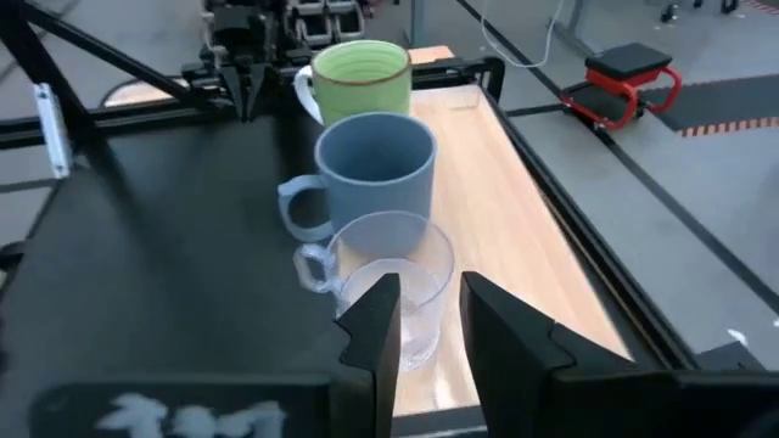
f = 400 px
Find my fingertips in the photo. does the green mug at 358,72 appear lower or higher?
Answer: higher
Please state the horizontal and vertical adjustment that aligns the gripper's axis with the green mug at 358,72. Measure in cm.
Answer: left 4.3 cm and up 5.6 cm
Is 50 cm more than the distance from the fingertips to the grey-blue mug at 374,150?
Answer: yes
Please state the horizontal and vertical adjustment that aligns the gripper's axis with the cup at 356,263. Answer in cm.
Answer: left 3.5 cm and down 6.2 cm
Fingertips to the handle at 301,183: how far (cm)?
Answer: 18.5 cm
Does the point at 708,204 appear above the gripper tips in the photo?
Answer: yes
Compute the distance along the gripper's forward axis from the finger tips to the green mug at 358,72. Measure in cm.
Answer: 29.5 cm
